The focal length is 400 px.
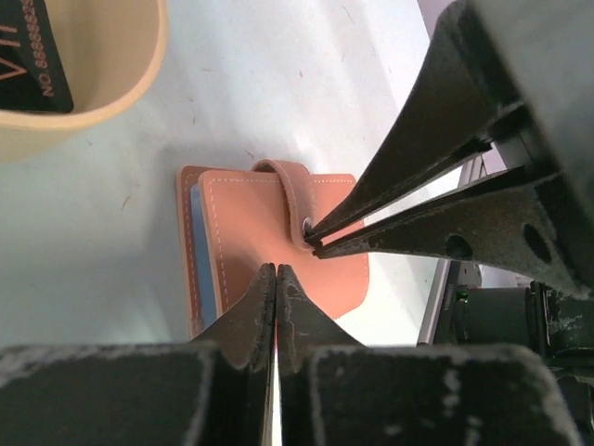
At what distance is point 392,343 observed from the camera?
0.285 metres

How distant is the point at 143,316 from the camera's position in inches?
5.23

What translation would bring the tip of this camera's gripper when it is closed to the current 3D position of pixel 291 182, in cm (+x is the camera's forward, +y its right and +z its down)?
(1.8, 0.6, -3.5)

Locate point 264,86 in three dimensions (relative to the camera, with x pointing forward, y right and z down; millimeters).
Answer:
(204, -17, -70)

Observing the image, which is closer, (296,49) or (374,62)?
(296,49)

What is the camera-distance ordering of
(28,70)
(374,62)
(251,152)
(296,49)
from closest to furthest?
1. (28,70)
2. (251,152)
3. (296,49)
4. (374,62)

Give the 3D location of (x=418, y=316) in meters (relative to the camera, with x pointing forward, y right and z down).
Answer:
(0.332, 0.099, 0.077)

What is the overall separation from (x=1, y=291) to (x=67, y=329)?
2.1 cm

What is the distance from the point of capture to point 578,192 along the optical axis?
0.063 meters

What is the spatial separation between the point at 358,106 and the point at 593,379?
0.267 m

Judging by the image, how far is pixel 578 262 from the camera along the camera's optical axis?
0.222ft

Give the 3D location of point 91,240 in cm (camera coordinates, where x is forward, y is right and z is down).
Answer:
(12.2, -6.4, 0.5)

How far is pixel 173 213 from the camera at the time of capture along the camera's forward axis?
0.148 metres

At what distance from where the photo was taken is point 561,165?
64 millimetres

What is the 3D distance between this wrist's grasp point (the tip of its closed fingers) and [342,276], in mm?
53

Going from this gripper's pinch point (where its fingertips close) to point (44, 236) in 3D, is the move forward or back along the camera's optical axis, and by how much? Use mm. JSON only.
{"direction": "back", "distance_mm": 38}

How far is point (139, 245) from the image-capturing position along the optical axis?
13.5 centimetres

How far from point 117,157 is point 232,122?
2.48 inches

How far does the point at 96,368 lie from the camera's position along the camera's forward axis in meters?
0.032

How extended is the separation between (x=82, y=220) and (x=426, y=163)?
102 millimetres

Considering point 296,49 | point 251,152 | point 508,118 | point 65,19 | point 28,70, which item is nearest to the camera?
point 508,118

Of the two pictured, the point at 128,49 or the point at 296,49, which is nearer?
the point at 128,49

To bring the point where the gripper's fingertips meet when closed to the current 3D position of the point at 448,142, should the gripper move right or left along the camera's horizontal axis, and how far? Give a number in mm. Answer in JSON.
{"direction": "right", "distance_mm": 42}

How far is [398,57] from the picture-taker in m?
0.376

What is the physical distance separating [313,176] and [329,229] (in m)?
0.037

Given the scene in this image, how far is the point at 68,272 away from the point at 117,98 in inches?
2.24

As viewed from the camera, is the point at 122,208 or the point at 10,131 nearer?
the point at 10,131
